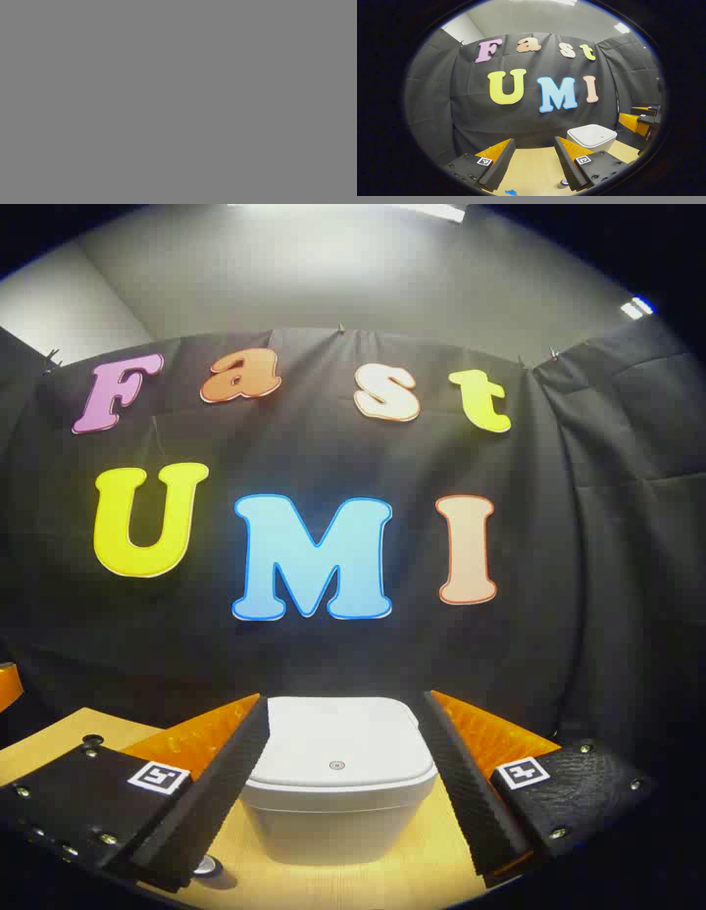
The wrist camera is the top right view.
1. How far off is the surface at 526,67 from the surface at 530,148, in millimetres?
approx. 885 millimetres
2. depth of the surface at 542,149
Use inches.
approx. 25.9 inches
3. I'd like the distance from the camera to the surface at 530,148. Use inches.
approx. 29.5 inches
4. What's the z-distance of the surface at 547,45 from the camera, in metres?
approx. 0.762 metres
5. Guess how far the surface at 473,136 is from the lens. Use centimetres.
approx. 73.0 centimetres
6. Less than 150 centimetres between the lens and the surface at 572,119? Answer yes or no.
yes
